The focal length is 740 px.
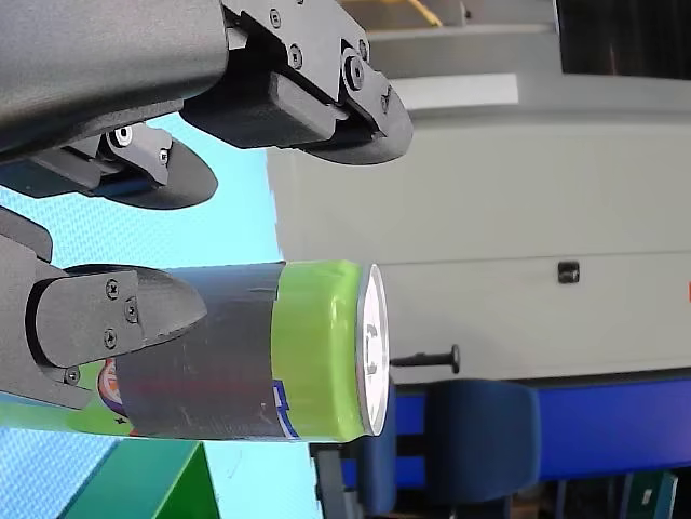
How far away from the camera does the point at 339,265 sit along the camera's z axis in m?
0.23

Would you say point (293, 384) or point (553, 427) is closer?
point (293, 384)

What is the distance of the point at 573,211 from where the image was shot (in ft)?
8.14

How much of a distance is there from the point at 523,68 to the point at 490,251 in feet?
2.41

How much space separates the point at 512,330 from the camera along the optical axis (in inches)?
102.74

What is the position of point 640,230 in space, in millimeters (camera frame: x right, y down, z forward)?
(1302, -249, 2434)

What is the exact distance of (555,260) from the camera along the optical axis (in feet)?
8.29

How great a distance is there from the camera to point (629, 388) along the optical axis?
255.7 centimetres

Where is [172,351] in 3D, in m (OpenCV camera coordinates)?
(-0.037, 0.016, 0.216)

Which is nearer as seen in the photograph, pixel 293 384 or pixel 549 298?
pixel 293 384

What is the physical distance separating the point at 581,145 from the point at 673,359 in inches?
36.23

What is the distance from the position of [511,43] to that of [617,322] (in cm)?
114.4

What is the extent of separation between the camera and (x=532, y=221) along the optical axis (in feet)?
8.27

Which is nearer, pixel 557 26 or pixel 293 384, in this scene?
pixel 293 384

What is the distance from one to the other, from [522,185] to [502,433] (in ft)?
2.91

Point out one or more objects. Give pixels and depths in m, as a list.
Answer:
- green can (280, 351): 0.209 m

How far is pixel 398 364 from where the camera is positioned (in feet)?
7.93

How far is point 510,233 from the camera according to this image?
2546 mm
